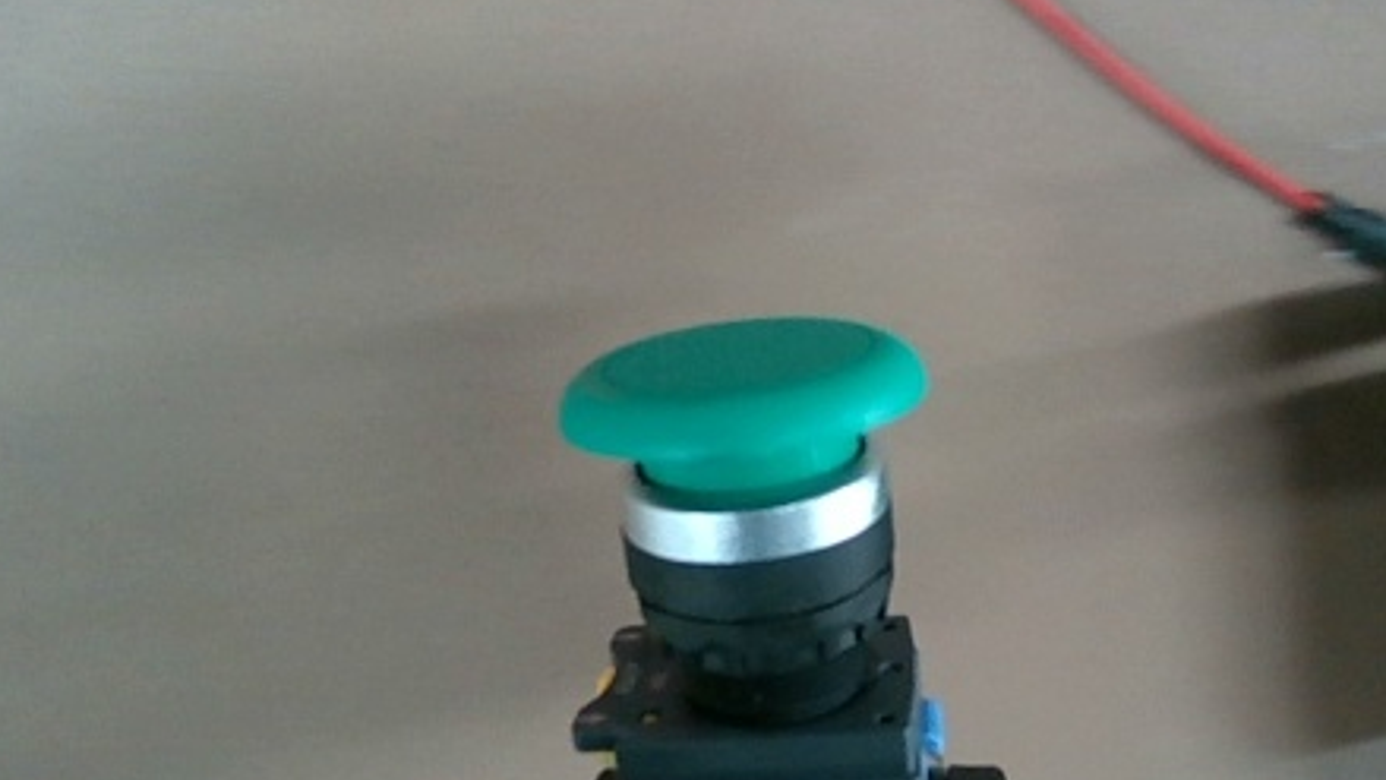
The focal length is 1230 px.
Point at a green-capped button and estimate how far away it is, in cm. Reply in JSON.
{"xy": [746, 408], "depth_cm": 12.0}
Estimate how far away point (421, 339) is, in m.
0.243
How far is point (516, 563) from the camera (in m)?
0.262
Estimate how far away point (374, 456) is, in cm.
25.1
